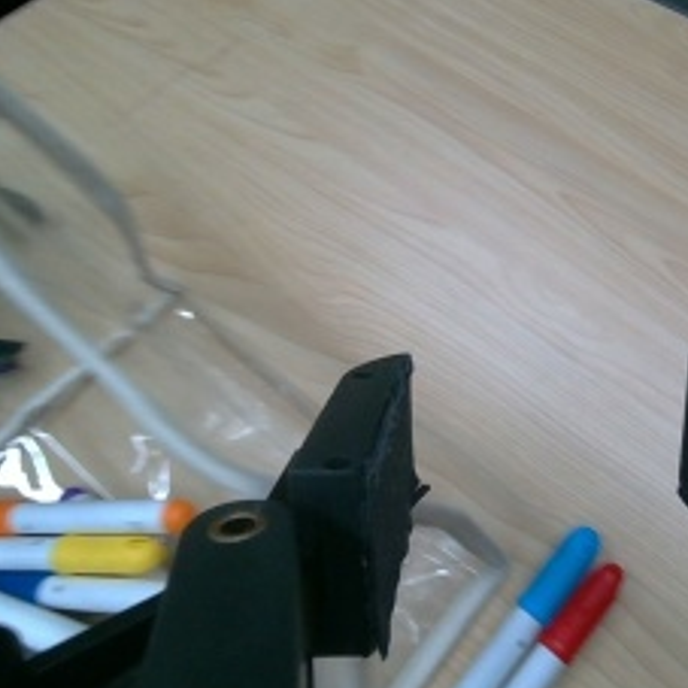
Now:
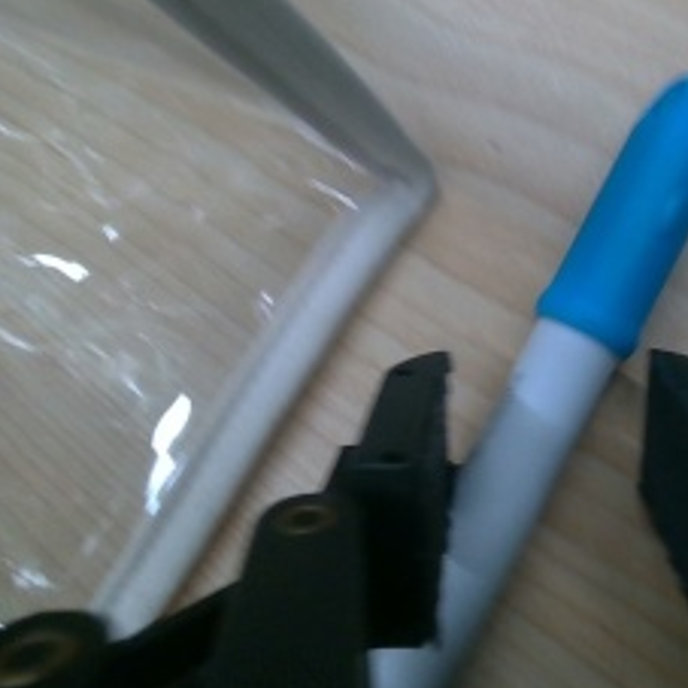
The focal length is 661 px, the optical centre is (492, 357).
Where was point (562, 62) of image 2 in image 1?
[560, 521]
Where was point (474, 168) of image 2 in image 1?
[523, 561]
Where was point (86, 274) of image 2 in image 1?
hidden
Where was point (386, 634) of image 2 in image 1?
on the gripper
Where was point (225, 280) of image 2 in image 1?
[414, 596]
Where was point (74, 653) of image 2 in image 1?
on the gripper
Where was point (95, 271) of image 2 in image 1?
hidden
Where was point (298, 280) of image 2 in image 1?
[449, 602]
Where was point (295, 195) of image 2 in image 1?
[448, 562]
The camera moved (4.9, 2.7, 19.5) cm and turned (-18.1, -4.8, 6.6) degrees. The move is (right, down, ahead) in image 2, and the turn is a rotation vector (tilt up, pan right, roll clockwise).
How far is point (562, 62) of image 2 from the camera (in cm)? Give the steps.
Match in image 1: (560, 521)
Lens distortion: small
With the camera's turn undone = (560, 521) rotated by (18.1, 4.8, -6.6) degrees = (621, 298)
Shift in y = 298 - 62 = 236 px
Pixels from centre = 298 - 357 = -59 px
Depth = (focal length × move down - pixels from centre × move ahead) / shift = (661 × 2.7 - (-59) × 19.5) / 236 = (1784.7 - (-1150.5)) / 236 = 2935.2 / 236 = 12.4 cm
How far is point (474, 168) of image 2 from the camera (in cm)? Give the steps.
Match in image 1: (523, 561)
Lens distortion: small
With the camera's turn undone = (523, 561) rotated by (18.1, 4.8, -6.6) degrees = (587, 339)
Shift in y = 339 - 168 = 171 px
Pixels from centre = 339 - 357 = -18 px
Depth = (focal length × move down - pixels from centre × move ahead) / shift = (661 × 2.7 - (-18) × 19.5) / 171 = (1784.7 - (-351)) / 171 = 2135.7 / 171 = 12.5 cm
